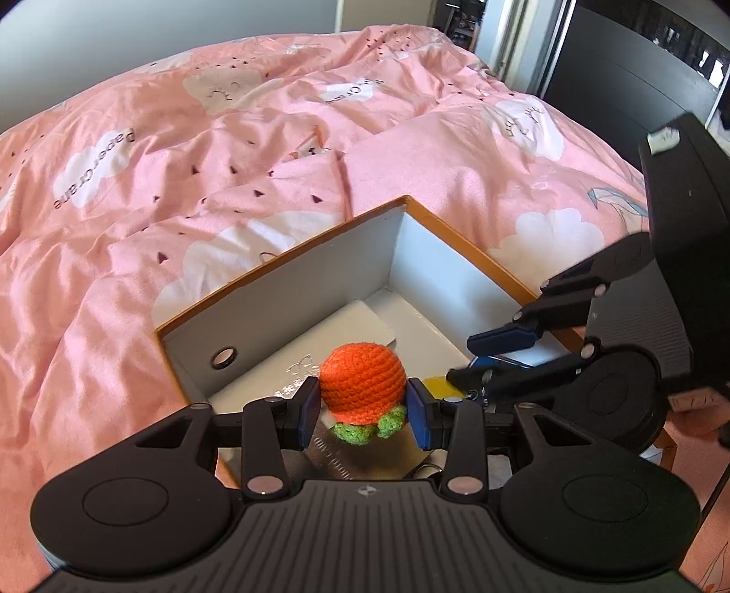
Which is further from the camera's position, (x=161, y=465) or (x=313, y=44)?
(x=313, y=44)

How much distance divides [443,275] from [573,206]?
17.6 centimetres

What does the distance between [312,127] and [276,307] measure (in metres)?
0.377

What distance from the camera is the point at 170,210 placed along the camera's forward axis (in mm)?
358

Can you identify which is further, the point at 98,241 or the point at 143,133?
the point at 143,133

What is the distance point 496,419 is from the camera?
0.093 meters

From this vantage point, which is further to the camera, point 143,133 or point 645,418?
point 143,133

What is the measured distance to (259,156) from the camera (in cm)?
42.7

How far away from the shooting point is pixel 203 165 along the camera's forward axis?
0.401 meters

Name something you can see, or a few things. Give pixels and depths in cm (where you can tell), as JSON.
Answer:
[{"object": "pink bed cover", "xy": [182, 151], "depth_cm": 38.3}, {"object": "orange crochet toy", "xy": [362, 381], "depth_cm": 14.2}, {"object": "open orange box", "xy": [284, 259], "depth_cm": 21.6}, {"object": "dark cabinet", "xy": [638, 78]}]

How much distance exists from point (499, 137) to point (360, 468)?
481mm

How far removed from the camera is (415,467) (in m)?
0.214

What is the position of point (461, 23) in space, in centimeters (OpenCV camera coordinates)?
(121.5, -357.1, 309.7)

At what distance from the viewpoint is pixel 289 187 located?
382mm

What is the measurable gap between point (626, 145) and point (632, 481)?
6.293 ft

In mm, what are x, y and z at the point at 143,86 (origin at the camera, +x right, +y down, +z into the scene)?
(-401, -395, 422)

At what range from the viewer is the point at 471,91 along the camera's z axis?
665mm

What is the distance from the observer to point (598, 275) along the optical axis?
152 mm
